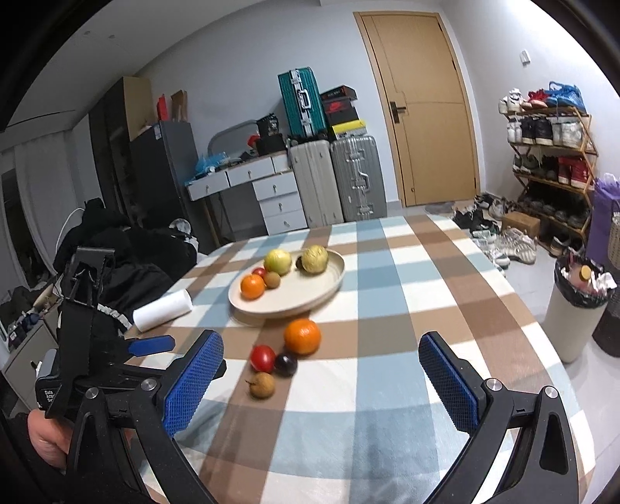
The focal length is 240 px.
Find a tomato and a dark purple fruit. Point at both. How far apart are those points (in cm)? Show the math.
Tomato: at (261, 358), depth: about 23.2 cm
Dark purple fruit: at (285, 365), depth: about 22.4 cm
Difference across the image: about 2.7 cm
Depth difference = 23.2 - 22.4 = 0.8 cm
Distance = sqrt(difference across the image^2 + depth difference^2) = sqrt(2.7^2 + 0.8^2) = 2.8 cm
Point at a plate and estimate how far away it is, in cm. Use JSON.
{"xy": [300, 291], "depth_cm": 37.6}
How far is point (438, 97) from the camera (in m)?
1.67
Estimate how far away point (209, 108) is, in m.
1.85
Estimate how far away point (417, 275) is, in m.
0.35
